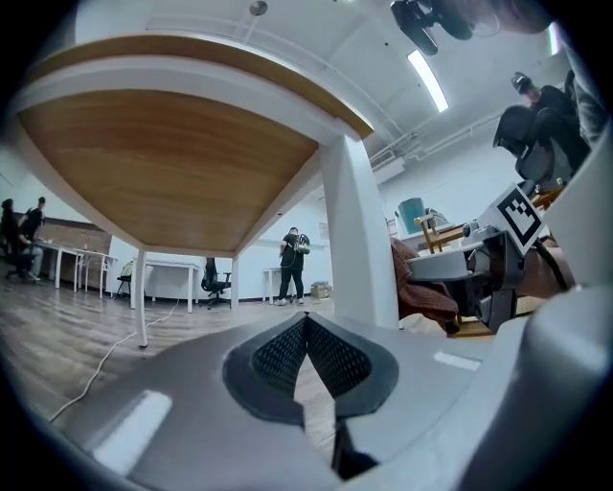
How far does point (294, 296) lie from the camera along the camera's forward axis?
3504 mm

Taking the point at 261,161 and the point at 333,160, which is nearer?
the point at 333,160

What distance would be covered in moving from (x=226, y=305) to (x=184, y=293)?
902mm

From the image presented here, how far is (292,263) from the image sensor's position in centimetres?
268.9

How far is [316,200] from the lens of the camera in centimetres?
457.8

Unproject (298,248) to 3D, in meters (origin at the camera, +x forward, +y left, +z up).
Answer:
(2.664, 0.126, -0.111)

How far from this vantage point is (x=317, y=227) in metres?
4.34

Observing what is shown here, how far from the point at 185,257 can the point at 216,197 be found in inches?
116.93

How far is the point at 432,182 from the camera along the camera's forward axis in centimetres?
246.7

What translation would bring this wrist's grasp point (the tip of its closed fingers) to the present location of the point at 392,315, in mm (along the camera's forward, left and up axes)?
(5, -74, -15)

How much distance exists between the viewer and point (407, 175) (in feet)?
9.72

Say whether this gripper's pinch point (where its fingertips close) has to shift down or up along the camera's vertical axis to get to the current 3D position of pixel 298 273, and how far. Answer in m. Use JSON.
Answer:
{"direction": "down", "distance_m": 0.548}

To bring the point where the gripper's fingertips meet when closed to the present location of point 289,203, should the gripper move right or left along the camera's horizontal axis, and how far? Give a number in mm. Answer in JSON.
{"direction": "left", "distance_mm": 43}

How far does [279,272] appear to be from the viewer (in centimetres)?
308.5

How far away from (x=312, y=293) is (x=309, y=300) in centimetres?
73.0

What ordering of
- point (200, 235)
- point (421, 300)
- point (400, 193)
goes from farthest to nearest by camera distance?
point (400, 193), point (200, 235), point (421, 300)

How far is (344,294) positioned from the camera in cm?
13.8

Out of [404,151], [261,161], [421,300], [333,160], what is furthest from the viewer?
[404,151]

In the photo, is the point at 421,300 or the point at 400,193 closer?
the point at 421,300

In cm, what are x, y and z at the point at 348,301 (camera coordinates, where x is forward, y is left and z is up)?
(13.3, -4.2, -5.8)

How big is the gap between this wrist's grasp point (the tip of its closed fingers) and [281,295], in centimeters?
271.0

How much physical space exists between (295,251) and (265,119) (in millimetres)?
2551

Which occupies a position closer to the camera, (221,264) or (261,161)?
(261,161)

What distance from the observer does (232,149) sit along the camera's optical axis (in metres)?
0.21

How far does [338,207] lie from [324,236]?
14.126 ft

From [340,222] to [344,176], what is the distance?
2.08 inches

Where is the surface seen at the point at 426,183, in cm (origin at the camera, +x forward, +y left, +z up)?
(258.2, -276.9, 135.1)
